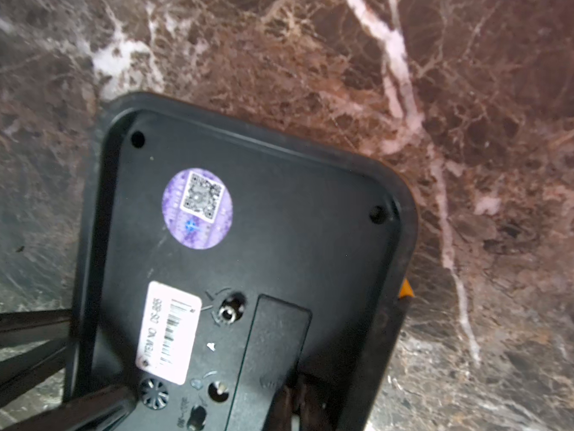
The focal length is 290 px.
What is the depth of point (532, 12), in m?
0.098
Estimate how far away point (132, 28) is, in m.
0.119
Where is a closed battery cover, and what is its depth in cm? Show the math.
Location: (268, 362)
Edge pixels: (240, 370), (284, 383)
Size in pixels = sqrt((284 - 240)**2 + (383 - 370)**2) = 46 px
True size ~ 1.5 cm
Depth = focal length * true size / size in pixels = 290 * 1.5 / 46 = 9.5 cm
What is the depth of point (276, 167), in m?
0.085
